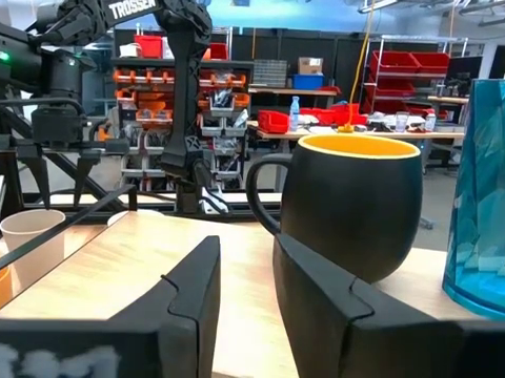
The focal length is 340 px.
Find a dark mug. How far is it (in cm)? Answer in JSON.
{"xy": [352, 185], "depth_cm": 22.1}
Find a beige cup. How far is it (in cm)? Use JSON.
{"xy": [25, 225], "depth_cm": 46.0}
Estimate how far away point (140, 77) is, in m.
2.15
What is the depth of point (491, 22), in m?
4.59
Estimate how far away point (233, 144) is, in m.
2.28
